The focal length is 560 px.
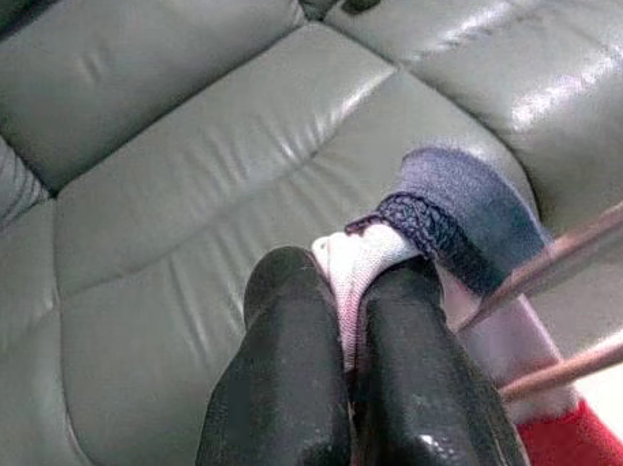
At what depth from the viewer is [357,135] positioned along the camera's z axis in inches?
25.54

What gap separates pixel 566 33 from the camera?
613 mm

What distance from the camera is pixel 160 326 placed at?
0.57 metres

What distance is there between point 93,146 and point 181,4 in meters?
0.26

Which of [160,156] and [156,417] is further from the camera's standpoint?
[160,156]

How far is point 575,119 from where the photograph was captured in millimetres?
565

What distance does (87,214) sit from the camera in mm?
790

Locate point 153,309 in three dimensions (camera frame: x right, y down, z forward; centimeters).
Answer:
(-17.4, 8.5, 59.0)

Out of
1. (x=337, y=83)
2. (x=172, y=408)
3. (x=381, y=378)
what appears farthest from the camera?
(x=337, y=83)

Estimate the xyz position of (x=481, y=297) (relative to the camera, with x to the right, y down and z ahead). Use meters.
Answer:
(0.030, 0.011, 0.096)

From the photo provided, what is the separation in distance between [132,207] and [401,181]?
70.1 centimetres

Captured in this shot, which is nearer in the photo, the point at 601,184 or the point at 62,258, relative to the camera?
the point at 601,184

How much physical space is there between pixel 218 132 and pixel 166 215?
15.2cm

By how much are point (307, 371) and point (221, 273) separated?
0.53 m

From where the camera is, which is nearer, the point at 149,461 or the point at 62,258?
the point at 149,461

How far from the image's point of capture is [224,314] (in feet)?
1.82

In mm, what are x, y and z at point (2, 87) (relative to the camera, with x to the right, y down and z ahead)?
(-489, -229, 847)

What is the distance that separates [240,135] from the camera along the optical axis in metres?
0.74

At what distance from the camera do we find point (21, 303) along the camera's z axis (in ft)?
2.31

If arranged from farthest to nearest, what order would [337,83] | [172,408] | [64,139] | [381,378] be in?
1. [64,139]
2. [337,83]
3. [172,408]
4. [381,378]

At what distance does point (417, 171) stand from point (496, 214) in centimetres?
1.5

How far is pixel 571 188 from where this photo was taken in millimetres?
584

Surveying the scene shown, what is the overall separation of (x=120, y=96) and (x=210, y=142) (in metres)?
0.20
